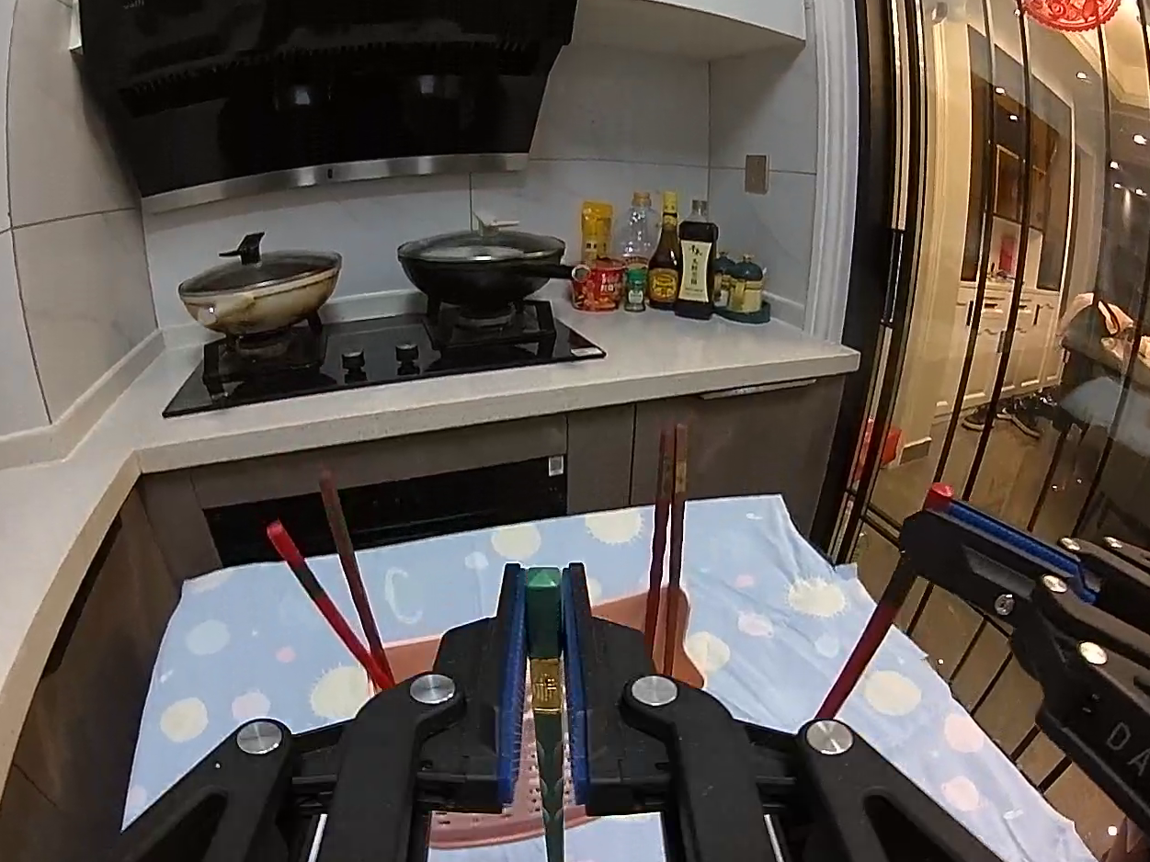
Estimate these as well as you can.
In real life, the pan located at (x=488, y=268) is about 27.9 centimeters long.
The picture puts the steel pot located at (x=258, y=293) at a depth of 83.0 centimeters.
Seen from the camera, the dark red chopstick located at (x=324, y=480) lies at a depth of 26.5 centimeters.
